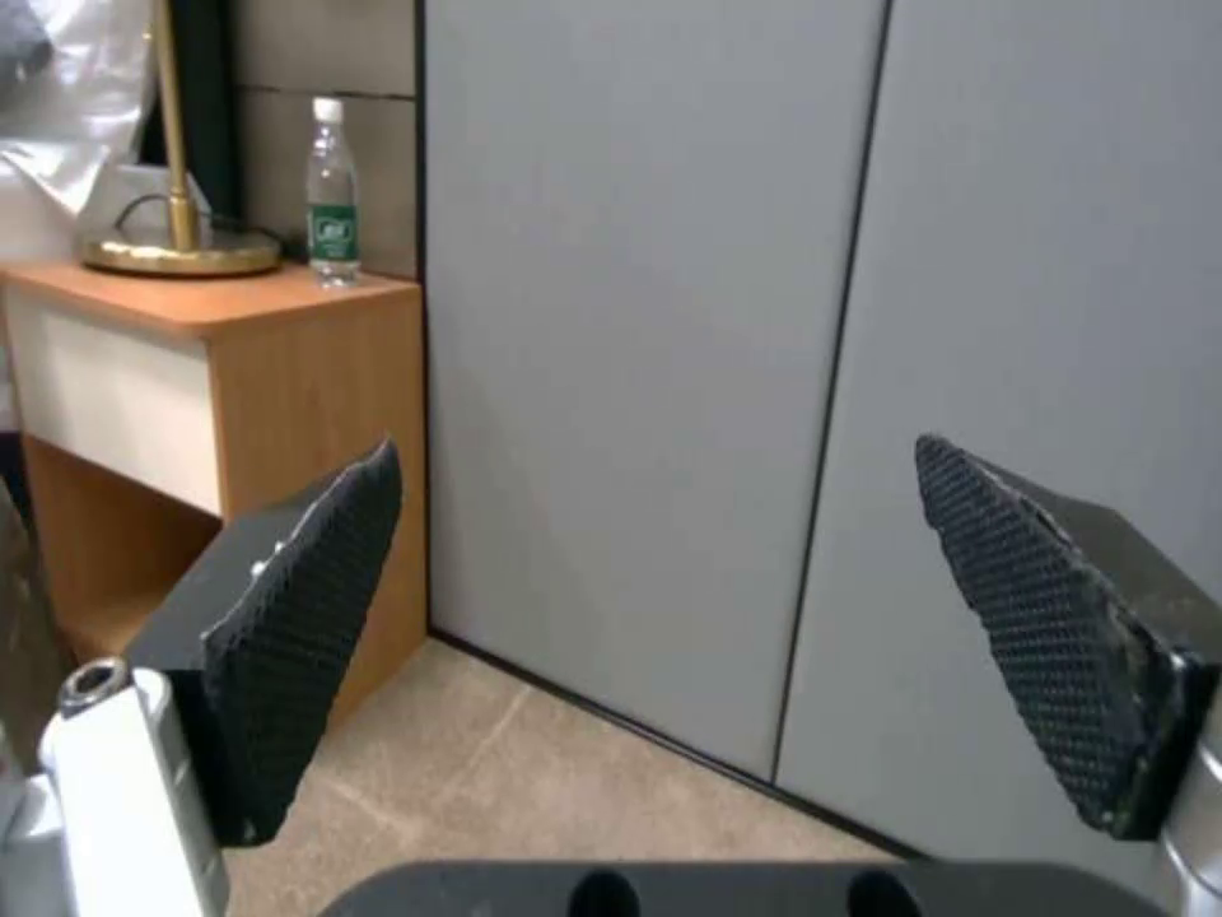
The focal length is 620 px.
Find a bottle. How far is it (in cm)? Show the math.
Position in the image: (329, 170)
Opposite edges: (307, 192), (356, 191)
Size in the image = √((356 - 307)² + (192 - 191)²) = 49 px
Real size ≈ 5.7 cm
Depth = focal length × real size / size in the image = 620 × 5.7 / 49 = 72.1 cm
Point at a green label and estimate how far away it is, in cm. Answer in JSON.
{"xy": [332, 220], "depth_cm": 75.5}
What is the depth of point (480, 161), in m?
0.778
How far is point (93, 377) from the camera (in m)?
0.676
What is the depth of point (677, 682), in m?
0.816
